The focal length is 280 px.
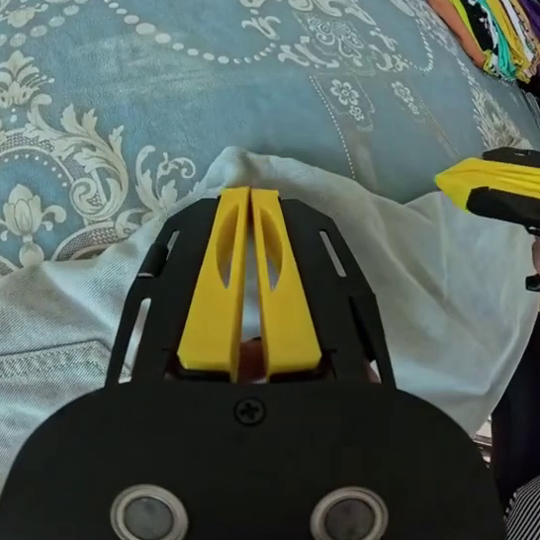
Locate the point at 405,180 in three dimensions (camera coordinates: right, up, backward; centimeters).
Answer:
(18.3, 11.1, -33.2)

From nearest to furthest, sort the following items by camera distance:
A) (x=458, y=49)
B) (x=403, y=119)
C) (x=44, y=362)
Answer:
(x=44, y=362), (x=403, y=119), (x=458, y=49)

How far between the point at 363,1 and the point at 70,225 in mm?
667

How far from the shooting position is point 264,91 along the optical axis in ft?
0.89

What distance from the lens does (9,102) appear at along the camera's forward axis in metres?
0.16

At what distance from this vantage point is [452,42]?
1.700 ft

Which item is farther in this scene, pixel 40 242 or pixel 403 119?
pixel 403 119

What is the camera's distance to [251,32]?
0.890 ft

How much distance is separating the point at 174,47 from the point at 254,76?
101mm

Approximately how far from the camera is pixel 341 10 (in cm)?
34.9

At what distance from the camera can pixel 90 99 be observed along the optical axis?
0.20 m

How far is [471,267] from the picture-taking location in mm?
317

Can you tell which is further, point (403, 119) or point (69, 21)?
point (403, 119)

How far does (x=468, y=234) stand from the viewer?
1.045 feet

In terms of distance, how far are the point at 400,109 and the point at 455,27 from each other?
1.962ft

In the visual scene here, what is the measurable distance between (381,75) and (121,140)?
15.72 inches

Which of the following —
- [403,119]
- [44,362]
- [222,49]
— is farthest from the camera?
[403,119]

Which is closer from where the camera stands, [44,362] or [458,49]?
[44,362]

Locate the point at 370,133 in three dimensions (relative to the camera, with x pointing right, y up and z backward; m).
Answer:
(0.135, 0.173, -0.320)

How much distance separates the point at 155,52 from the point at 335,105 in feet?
0.76

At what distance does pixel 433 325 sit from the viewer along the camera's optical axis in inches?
10.95

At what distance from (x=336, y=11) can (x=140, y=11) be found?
1.143 ft

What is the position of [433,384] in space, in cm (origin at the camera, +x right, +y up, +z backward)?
(18.1, -13.6, -27.5)
